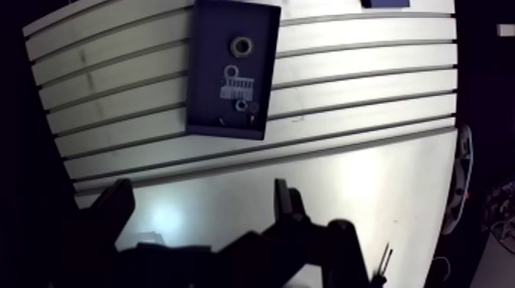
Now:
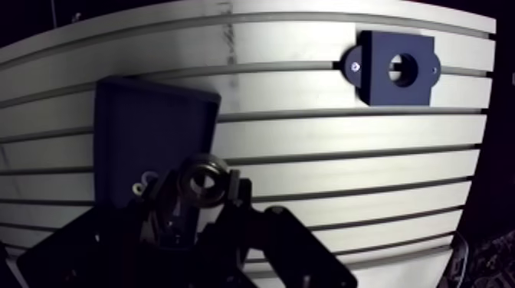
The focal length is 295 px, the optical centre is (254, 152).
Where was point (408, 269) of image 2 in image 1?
[425, 145]
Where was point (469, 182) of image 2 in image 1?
[455, 70]
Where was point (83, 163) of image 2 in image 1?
[170, 71]
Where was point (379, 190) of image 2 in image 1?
[390, 73]
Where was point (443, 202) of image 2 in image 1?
[439, 85]
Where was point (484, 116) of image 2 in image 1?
[454, 19]
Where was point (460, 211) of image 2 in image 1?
[454, 95]
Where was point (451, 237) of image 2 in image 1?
[453, 119]
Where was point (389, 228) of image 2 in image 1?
[403, 106]
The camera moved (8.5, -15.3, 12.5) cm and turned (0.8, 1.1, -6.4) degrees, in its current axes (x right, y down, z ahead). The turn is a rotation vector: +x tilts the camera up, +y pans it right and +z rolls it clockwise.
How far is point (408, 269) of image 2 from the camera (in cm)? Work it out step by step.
In image 1: (425, 145)
Lens distortion: too large to triangulate
Depth by eye ≈ 39.0 cm
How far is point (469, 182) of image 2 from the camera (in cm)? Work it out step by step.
In image 1: (455, 70)
Lens distortion: too large to triangulate
Depth by eye ≈ 34.1 cm
